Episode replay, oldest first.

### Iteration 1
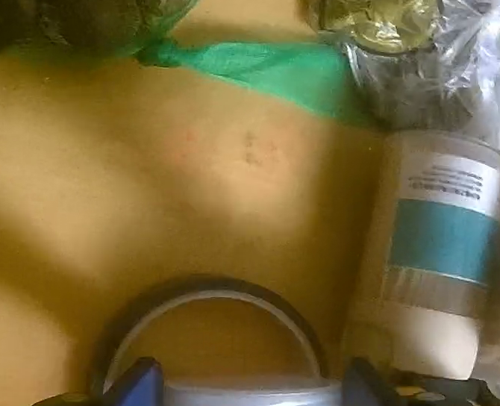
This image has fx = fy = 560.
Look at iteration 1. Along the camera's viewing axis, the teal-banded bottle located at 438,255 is 16.6cm out.

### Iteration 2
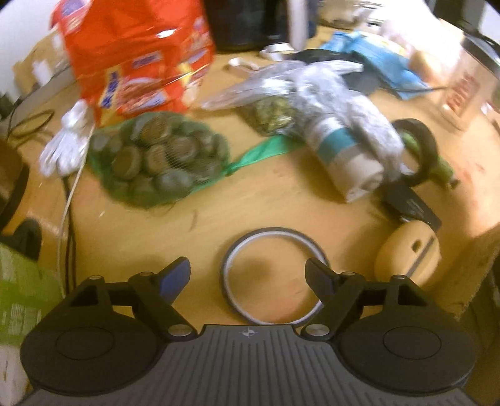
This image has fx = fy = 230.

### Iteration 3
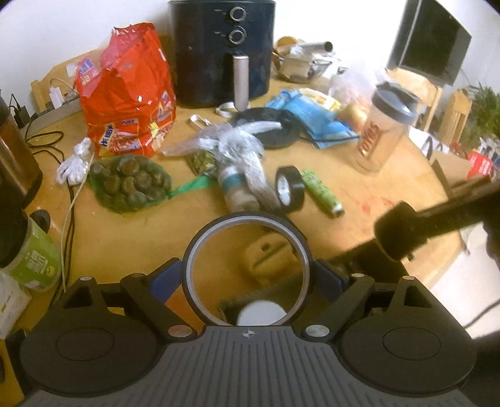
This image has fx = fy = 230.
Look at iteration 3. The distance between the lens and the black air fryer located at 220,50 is 41.3cm.

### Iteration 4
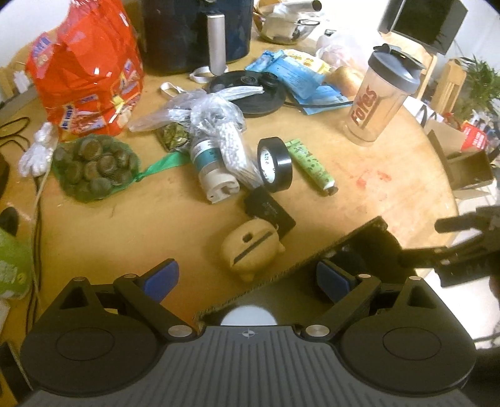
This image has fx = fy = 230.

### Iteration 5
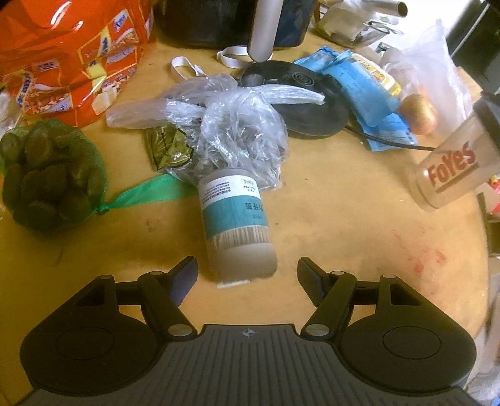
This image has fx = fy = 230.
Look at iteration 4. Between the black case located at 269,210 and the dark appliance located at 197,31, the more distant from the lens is the dark appliance.
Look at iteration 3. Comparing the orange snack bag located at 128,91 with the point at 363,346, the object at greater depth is the orange snack bag located at 128,91.
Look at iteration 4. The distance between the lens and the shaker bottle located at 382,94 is 28.6cm.
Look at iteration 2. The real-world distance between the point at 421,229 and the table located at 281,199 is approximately 13.2cm.
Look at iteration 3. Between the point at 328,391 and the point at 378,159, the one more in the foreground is the point at 328,391.
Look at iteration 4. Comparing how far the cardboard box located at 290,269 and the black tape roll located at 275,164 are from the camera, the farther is the black tape roll.
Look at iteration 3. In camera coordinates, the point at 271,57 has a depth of 50.8cm.
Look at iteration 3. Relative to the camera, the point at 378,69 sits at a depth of 50.8cm.
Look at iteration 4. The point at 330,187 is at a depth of 32.0cm.
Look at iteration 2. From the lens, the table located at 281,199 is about 21.8cm away.
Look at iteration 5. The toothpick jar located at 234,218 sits 14.9cm from the camera.
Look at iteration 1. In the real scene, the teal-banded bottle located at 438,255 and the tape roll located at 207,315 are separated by 7.8cm, point to point.
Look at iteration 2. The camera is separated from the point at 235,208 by 21.5cm.
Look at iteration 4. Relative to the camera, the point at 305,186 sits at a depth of 33.7cm.
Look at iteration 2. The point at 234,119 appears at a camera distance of 27.0cm.
